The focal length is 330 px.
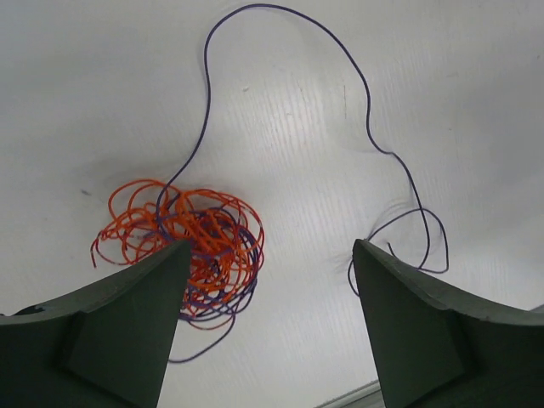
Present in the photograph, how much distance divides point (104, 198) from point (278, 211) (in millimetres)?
129

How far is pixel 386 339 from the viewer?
106 mm

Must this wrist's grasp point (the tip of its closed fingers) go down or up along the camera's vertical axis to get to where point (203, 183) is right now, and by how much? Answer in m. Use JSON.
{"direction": "up", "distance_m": 0.040}

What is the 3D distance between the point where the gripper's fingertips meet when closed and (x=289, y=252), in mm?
134

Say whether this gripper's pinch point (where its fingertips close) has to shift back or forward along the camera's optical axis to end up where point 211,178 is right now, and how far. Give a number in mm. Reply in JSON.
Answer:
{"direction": "forward", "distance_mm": 102}

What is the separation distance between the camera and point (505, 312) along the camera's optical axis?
6.8 centimetres

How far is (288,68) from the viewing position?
0.784 ft

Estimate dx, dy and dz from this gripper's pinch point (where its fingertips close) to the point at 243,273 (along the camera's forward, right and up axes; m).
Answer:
(0.115, -0.012, -0.030)

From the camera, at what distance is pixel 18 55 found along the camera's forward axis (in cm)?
20.8

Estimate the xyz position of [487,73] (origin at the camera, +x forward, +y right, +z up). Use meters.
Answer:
(0.267, 0.189, 0.117)

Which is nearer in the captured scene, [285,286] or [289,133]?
[289,133]

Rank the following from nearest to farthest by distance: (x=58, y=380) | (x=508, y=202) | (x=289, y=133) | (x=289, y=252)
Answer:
(x=58, y=380)
(x=289, y=133)
(x=289, y=252)
(x=508, y=202)

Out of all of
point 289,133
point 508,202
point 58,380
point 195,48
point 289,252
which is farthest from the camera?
point 508,202

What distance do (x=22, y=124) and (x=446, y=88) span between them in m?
0.314

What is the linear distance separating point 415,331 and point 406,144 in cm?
22.2

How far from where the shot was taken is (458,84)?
10.44 inches

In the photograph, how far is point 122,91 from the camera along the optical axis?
224 millimetres

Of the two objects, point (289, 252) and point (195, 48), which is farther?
point (289, 252)

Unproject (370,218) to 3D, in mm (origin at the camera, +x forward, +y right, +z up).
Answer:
(285, 94, -4)

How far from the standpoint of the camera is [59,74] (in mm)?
215

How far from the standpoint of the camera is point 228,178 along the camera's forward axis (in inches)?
10.00

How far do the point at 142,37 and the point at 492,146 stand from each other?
0.298 m

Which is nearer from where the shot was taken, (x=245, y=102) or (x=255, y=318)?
(x=245, y=102)

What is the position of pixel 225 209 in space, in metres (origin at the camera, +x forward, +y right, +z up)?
(0.259, -0.028, 0.003)

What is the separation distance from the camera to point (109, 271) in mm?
259
